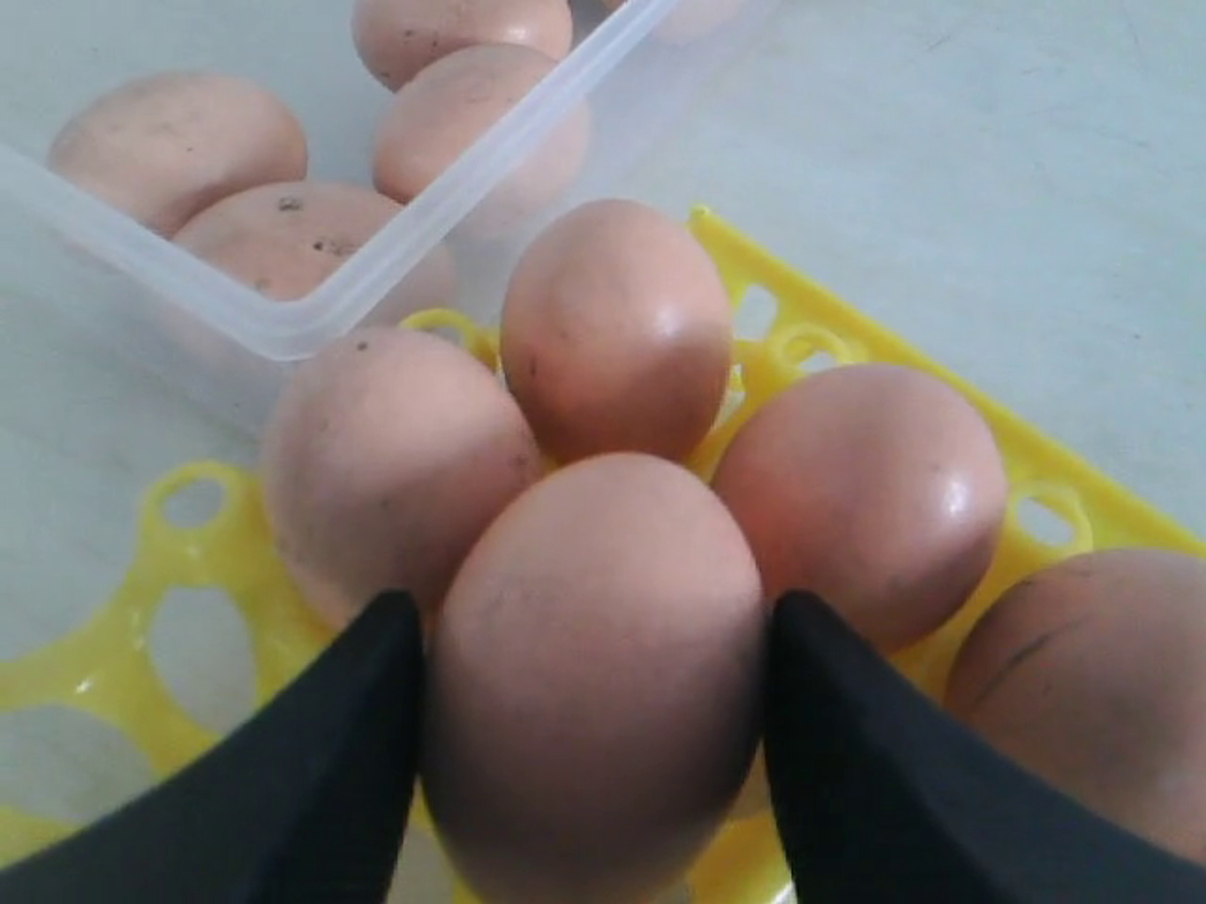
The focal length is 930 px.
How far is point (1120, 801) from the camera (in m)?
0.10
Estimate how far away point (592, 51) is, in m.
0.20
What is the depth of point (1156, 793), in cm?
10.4
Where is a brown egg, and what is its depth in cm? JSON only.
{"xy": [600, 641], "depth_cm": 9.3}
